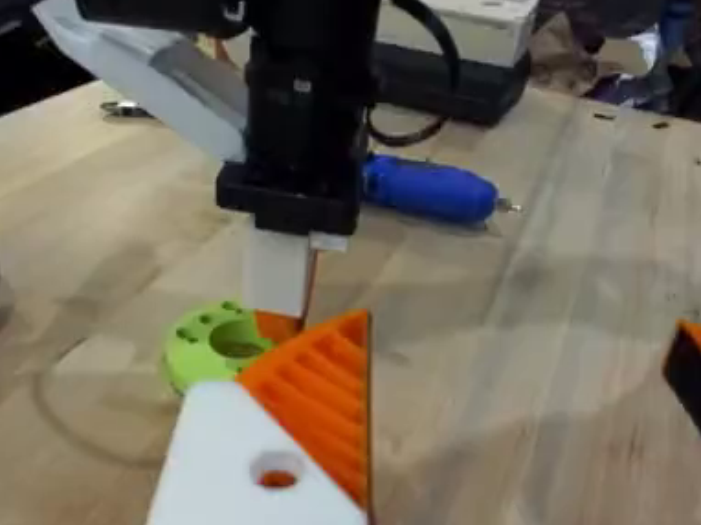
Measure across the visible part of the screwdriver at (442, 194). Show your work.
Actual span ≈ 4.6 cm
Endpoints: (438, 218), (447, 166)
Span in the image = √((447 - 438)² + (218 - 166)²) = 53 px
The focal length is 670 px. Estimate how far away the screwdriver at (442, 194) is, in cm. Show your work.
Depth = focal length × actual span / span in the image = 670 × 4.6 / 53 = 58.2 cm
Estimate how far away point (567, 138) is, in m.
0.794
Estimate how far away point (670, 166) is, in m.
0.754
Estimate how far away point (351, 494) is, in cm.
13.3
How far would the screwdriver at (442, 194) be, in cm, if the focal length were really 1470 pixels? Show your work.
Depth = focal length × actual span / span in the image = 1470 × 4.6 / 53 = 127.6 cm
